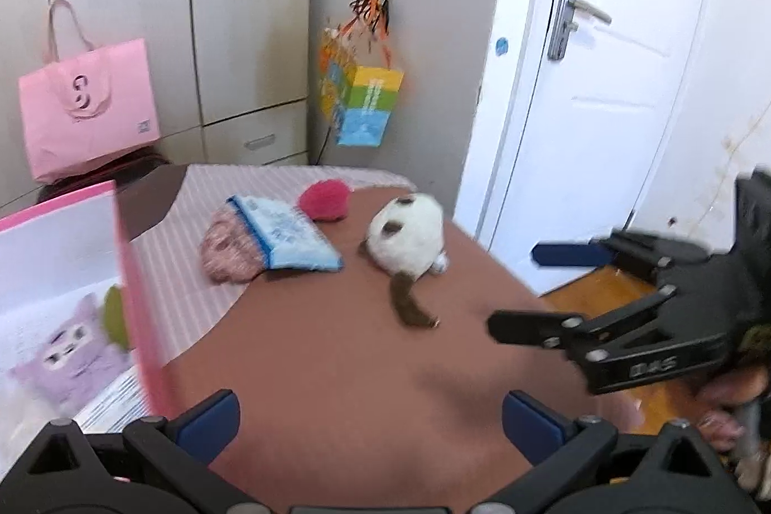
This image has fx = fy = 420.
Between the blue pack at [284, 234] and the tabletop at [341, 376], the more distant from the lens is the blue pack.
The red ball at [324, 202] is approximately fifty-nine millimetres in width.
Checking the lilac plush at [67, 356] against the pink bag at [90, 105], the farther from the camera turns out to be the pink bag.
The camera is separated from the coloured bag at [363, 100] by eight hundred nine millimetres.
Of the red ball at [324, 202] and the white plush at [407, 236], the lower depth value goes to the white plush.
